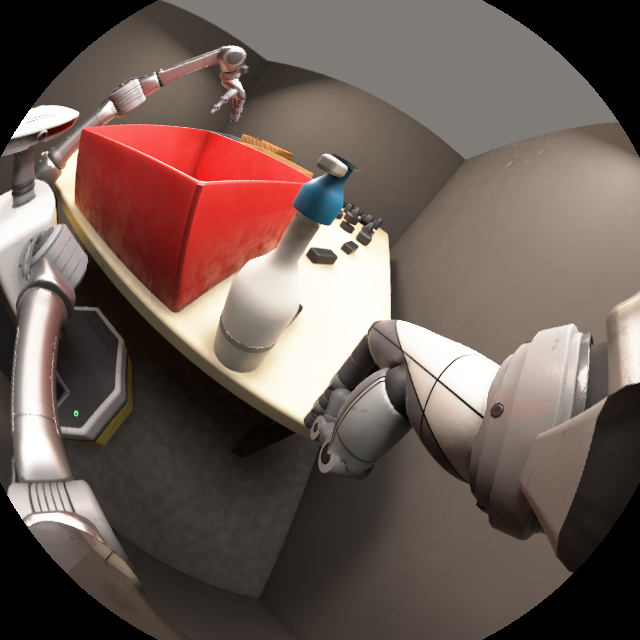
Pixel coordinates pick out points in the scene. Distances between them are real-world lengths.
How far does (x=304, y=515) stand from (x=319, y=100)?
12.761 ft

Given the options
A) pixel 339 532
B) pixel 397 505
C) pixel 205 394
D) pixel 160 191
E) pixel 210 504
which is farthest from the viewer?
pixel 205 394

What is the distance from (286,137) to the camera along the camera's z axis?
219.9 centimetres

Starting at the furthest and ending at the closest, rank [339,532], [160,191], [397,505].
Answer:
[339,532], [397,505], [160,191]

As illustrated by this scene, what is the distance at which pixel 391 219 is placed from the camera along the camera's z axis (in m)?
2.503

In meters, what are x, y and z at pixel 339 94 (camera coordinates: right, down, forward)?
(0.251, -2.906, 1.685)

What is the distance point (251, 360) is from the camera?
29.0 centimetres

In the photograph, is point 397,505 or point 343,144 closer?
point 397,505

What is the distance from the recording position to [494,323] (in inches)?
20.25

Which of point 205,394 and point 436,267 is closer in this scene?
point 205,394

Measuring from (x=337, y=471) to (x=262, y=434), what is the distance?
52.5cm

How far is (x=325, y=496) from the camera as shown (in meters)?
0.667

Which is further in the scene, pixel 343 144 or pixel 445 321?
pixel 343 144

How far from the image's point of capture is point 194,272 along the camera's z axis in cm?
28.4

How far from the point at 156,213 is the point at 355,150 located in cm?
284.9

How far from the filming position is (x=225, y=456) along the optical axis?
2.489 ft

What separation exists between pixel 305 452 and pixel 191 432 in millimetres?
572

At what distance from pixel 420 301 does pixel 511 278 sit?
581 millimetres

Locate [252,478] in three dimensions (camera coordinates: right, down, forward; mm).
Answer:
(-301, 706, 750)

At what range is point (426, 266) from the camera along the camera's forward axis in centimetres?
128.0

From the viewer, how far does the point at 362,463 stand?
83 mm

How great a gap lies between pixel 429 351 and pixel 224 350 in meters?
0.271

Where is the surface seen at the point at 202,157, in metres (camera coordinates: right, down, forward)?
(-0.467, -0.646, 0.597)
